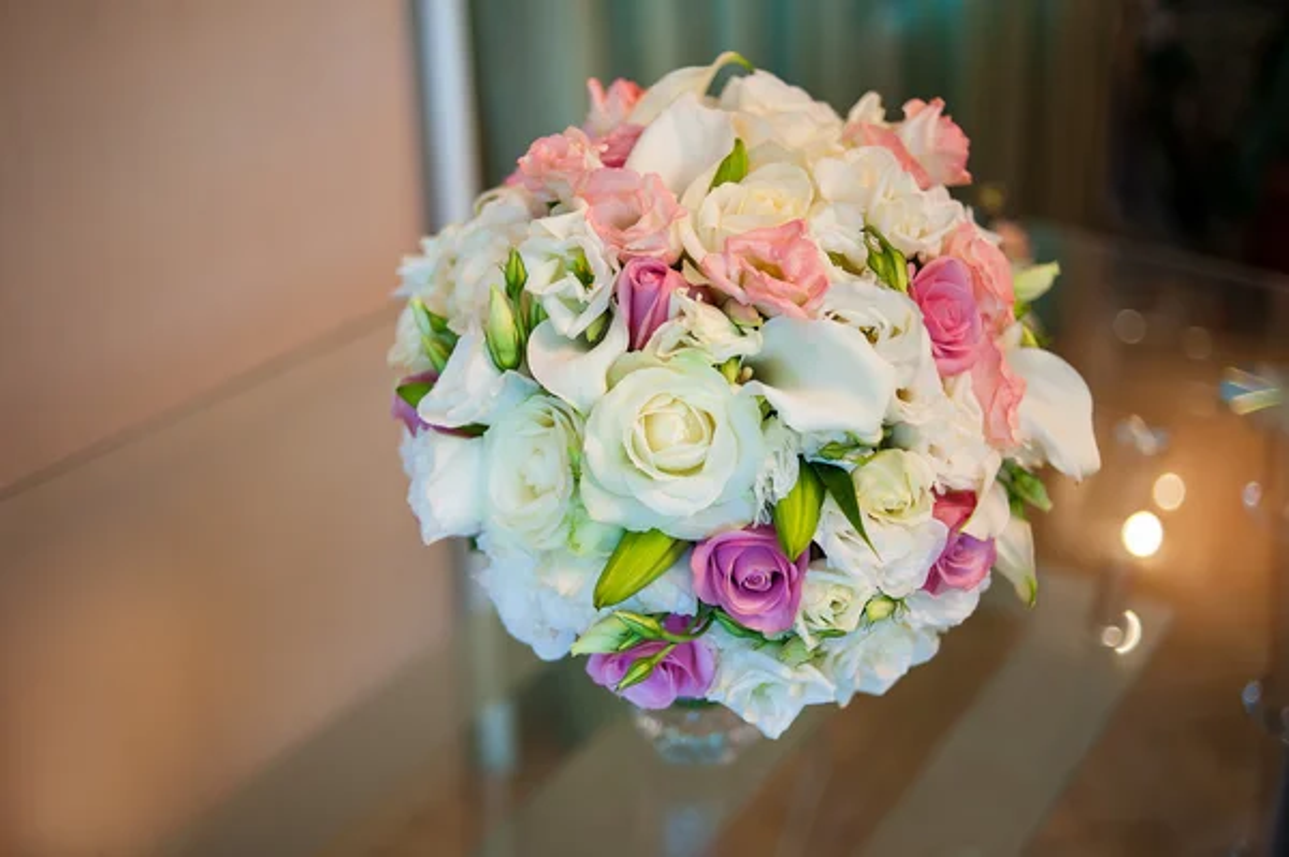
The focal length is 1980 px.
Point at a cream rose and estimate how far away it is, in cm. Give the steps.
Location: (673, 449)
Edge pixels: (589, 417), (752, 482)
Span in the image = √((752 - 589)² + (482 - 417)²) = 175 px
Actual span ≈ 6.1 cm
Depth = focal length · actual span / span in the image = 1980 · 6.1 / 175 = 69.0 cm
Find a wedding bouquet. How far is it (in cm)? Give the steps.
Location: (731, 396)
Edge pixels: (402, 293), (1085, 473)
Span in the image = √((1085 - 402)² + (473 - 293)²) = 706 px
Actual span ≈ 25.9 cm
Depth = focal length · actual span / span in the image = 1980 · 25.9 / 706 = 72.6 cm
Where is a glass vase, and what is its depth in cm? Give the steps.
Location: (694, 733)
Edge pixels: (636, 727), (759, 737)
Span in the image = √((759 - 636)² + (737 - 727)²) = 123 px
Actual span ≈ 5.6 cm
Depth = focal length · actual span / span in the image = 1980 · 5.6 / 123 = 90.1 cm
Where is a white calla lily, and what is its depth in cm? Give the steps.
Location: (821, 376)
Edge pixels: (761, 346), (886, 409)
Span in the image = √((886 - 761)² + (409 - 346)²) = 140 px
Actual span ≈ 4.9 cm
Depth = focal length · actual span / span in the image = 1980 · 4.9 / 140 = 69.3 cm
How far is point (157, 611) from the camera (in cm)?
97.4
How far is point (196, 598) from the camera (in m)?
0.99
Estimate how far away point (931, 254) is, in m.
0.76
